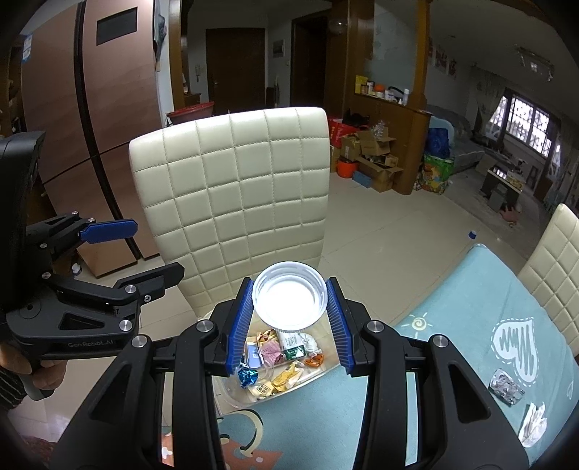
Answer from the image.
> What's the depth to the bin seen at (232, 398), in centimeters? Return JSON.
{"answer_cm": 29.3}
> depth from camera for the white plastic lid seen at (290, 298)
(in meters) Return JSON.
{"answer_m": 0.121}
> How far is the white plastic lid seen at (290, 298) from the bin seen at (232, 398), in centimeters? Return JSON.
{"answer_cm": 31.6}
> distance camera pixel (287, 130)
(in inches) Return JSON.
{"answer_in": 15.4}
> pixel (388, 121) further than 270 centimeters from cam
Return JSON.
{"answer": false}
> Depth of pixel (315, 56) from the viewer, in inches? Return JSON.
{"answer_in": 100.6}
